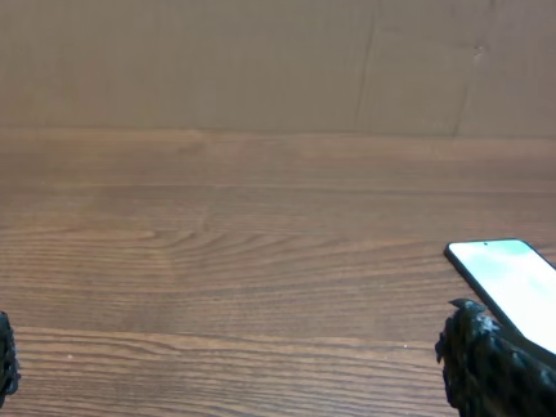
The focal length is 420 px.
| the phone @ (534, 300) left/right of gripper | right |
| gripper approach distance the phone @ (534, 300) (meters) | 0.18 |
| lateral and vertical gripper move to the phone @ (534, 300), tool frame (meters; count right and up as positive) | [0.24, -0.14] |
